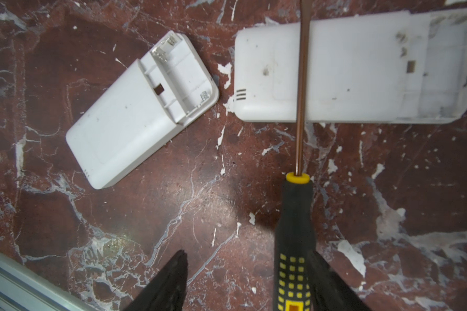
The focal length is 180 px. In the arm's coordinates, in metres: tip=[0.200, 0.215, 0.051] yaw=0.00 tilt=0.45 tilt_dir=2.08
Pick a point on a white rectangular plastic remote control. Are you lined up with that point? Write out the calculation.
White rectangular plastic remote control: pixel (353, 68)
Going straight down, the gripper lands at: (255, 223)
Offset right in the picture ≈ 0.058 m
Offset up in the picture ≈ 0.097 m
Picture right, in the arm's axes = (cos(yaw), sin(yaw)) = (cos(0.00), sin(0.00)) = (1.000, 0.000)
Picture up, in the arm's axes = (-sin(yaw), cos(yaw)) = (0.000, 1.000)
Move = offset right * picture right + offset up * picture up = 0.058 * (1.000, 0.000) + 0.097 * (0.000, 1.000) = (0.058, 0.097) m
Goal = tip + move = (0.200, 0.215) + (0.058, 0.097) = (0.258, 0.312) m
Length of the move = sqrt(0.058^2 + 0.097^2) = 0.113 m
Lined up (within 0.02 m)? 0.113 >= 0.02, so no
